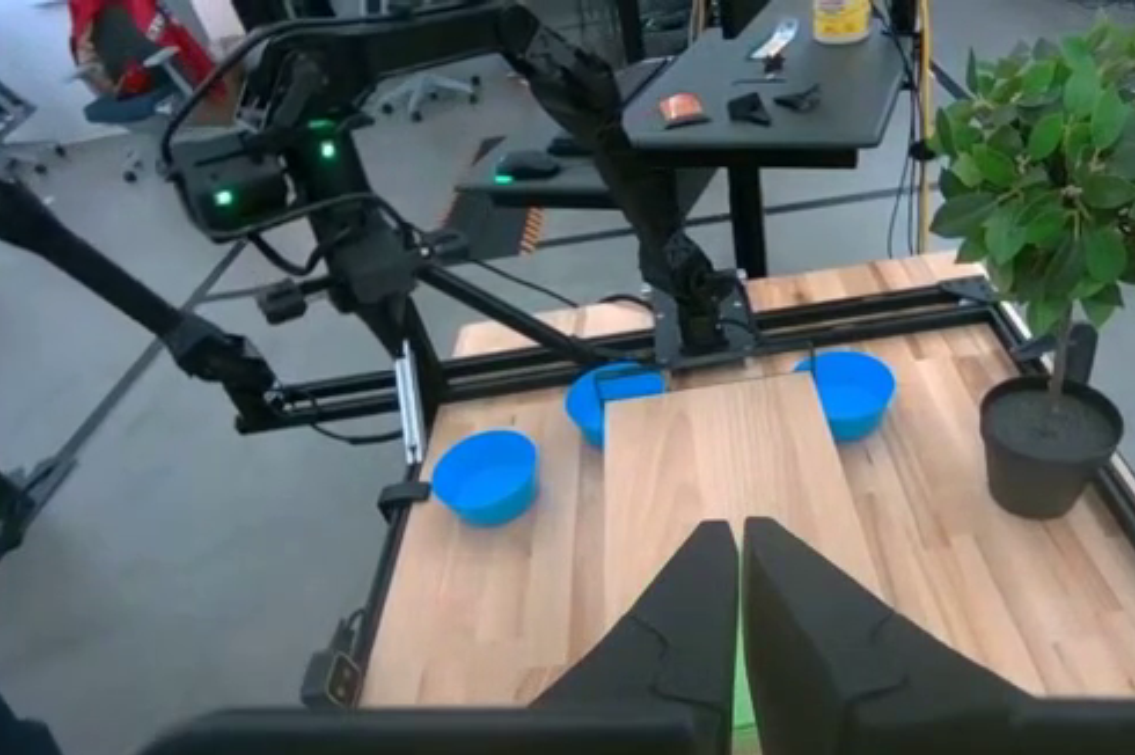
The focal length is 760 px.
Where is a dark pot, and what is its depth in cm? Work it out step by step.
Position in the image: (1048, 441)
Opposite edges: (1051, 401), (1051, 517)
Size in pixels = 517 − 401 = 116 px
Actual size ≈ 10.8 cm
Depth = focal length × actual size / size in pixels = 760 × 10.8 / 116 = 70.8 cm
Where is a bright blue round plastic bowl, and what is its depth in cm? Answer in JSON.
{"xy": [485, 466], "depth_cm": 87.0}
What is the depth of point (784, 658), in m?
0.08
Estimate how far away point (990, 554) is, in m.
0.70
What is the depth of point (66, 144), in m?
4.70
